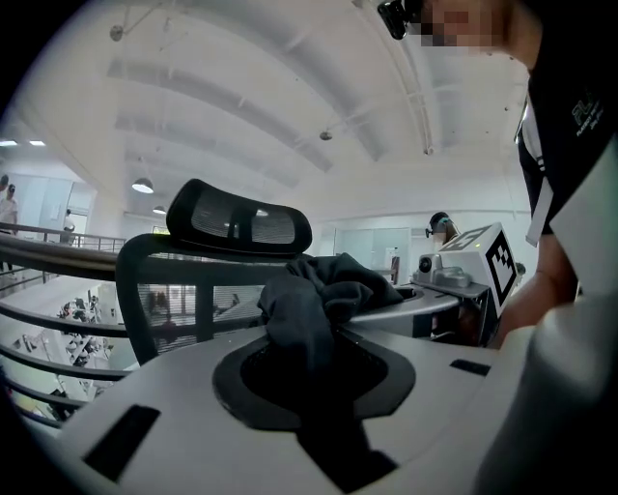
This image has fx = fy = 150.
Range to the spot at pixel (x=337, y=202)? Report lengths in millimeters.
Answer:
Maybe 3767 mm.
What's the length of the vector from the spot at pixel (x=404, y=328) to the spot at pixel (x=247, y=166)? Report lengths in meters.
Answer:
Around 4.649 m, point to point.
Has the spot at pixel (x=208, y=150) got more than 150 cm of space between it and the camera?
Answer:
yep
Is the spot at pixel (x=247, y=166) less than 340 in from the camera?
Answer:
yep
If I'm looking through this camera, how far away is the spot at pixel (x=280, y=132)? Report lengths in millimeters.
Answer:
Its depth is about 2701 mm.
